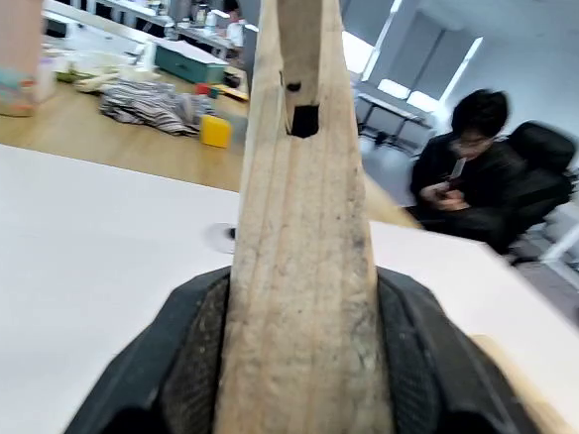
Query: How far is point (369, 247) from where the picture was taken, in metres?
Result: 0.085
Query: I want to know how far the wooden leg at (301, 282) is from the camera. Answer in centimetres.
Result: 8.1
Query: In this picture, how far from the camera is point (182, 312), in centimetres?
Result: 6.5
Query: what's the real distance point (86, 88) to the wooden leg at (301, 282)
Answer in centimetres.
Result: 69.7
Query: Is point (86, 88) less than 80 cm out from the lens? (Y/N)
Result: Y
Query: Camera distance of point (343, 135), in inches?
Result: 4.1
